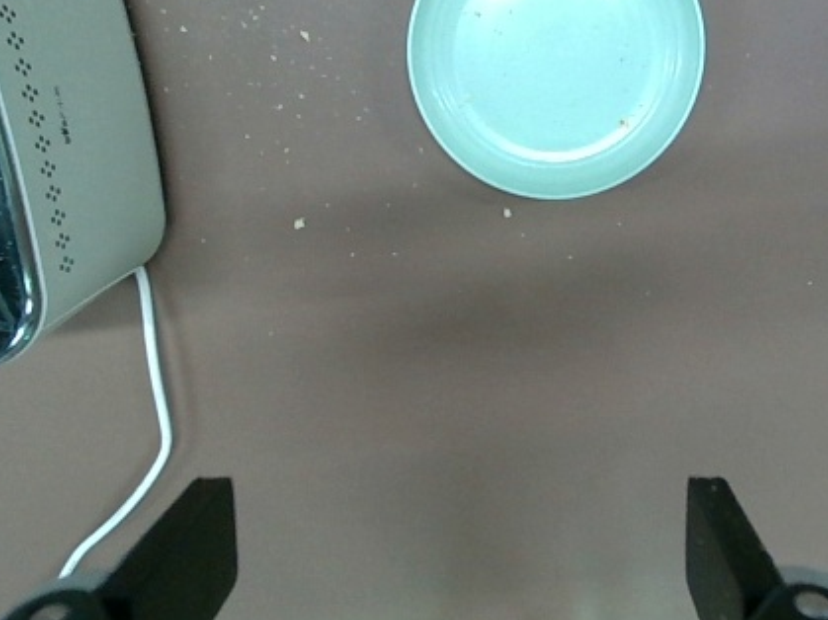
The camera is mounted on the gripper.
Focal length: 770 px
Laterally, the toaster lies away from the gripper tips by 23.1 cm to the left.
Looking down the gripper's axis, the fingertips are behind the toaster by 21.0 cm.
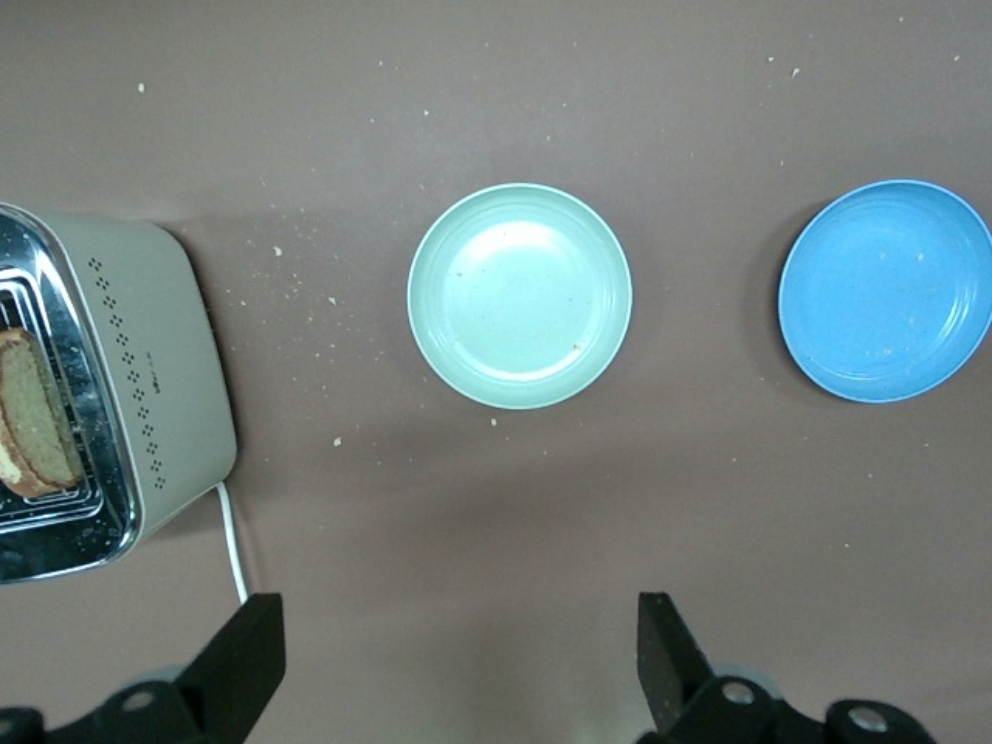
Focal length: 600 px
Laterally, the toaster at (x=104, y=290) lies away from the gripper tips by 25.7 cm to the left.
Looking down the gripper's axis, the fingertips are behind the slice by 20.1 cm.
